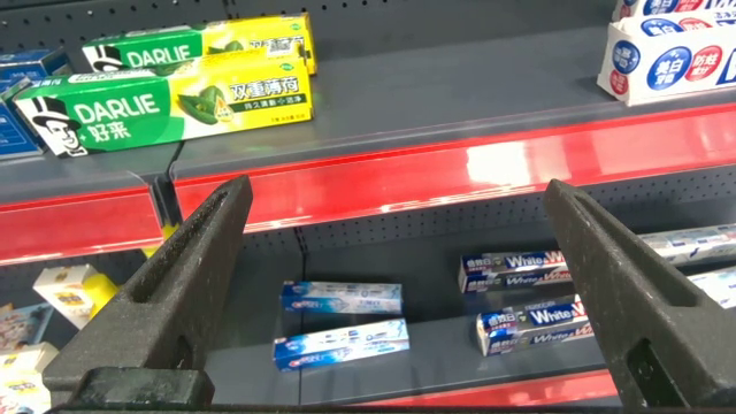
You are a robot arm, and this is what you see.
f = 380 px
Q: distance camera the point at 304,56
A: I'd say 260 mm.
Q: distance camera the point at 332,32
A: I'd say 376 mm.
Q: distance camera the point at 92,337
A: I'd say 70 mm.
Q: distance camera the point at 90,289
A: I'd say 519 mm.
Q: distance camera the point at 345,40
A: I'd say 362 mm.
Q: distance camera the point at 27,64
A: I'd say 288 mm.
Q: How far apart are the point at 304,56 and the point at 27,64 in real space, point to point?
A: My estimate is 222 mm.
Q: Need depth of the point at 531,176 from the camera.
A: It's about 257 mm away.
